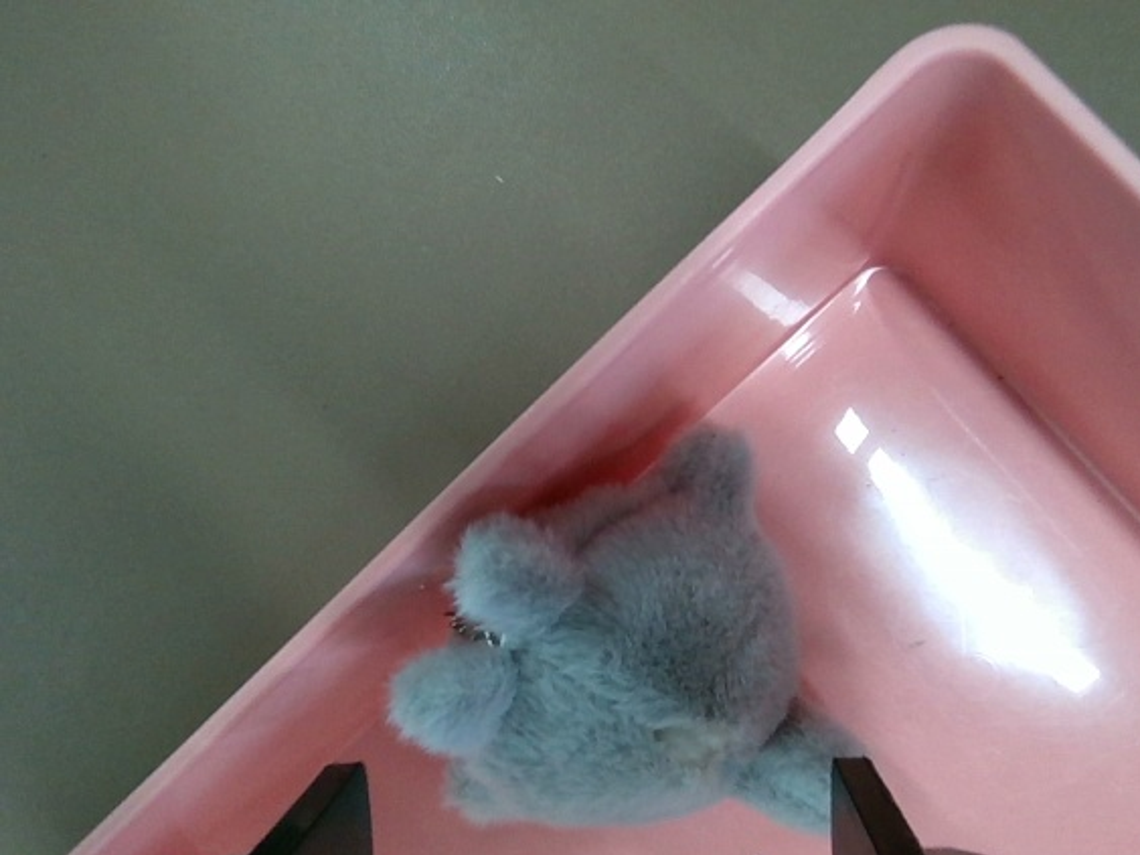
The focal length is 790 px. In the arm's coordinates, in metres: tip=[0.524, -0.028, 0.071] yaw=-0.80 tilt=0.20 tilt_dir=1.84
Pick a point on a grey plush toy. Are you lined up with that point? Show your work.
Grey plush toy: pixel (628, 659)
Going straight down, the gripper lands at: (603, 770)
Error right in the image ≈ 0.006 m
Error up in the image ≈ 0.025 m
Image right, in the arm's axes = (cos(yaw), sin(yaw)) = (cos(-0.80), sin(-0.80)) = (0.697, -0.717)
Image up, in the arm's axes = (-sin(yaw), cos(yaw)) = (0.717, 0.697)
Move = error right × image right + error up × image up = 0.006 × (0.697, -0.717) + 0.025 × (0.717, 0.697) = (0.022, 0.013) m
New position = tip + move = (0.524, -0.028) + (0.022, 0.013) = (0.546, -0.015) m
Length of the move = √(0.022² + 0.013²) = 0.026 m
Lined up (within 0.02 m)? 0.026 ≥ 0.02, so no
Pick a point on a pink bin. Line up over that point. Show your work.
Pink bin: pixel (1013, 469)
Going straight down, the gripper lands at: (603, 770)
Error right in the image ≈ 0.102 m
Error up in the image ≈ 0.063 m
Image right, in the arm's axes = (cos(yaw), sin(yaw)) = (cos(-0.80), sin(-0.80)) = (0.697, -0.717)
Image up, in the arm's axes = (-sin(yaw), cos(yaw)) = (0.717, 0.697)
Move = error right × image right + error up × image up = 0.102 × (0.697, -0.717) + 0.063 × (0.717, 0.697) = (0.116, -0.029) m
New position = tip + move = (0.524, -0.028) + (0.116, -0.029) = (0.640, -0.057) m
Length of the move = √(0.116² + (-0.029)²) = 0.120 m
Lined up before the move (within 0.02 m)? 0.120 ≥ 0.02, so no
